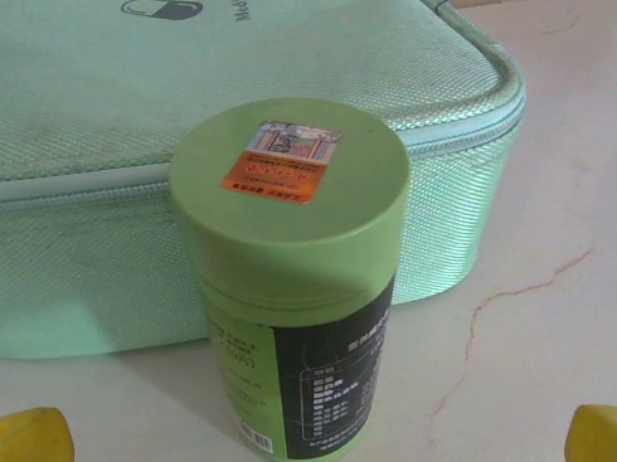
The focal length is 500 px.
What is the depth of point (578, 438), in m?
0.09
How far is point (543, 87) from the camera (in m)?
0.33
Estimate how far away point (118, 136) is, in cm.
13.2
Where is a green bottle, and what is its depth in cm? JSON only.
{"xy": [290, 287], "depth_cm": 9.2}
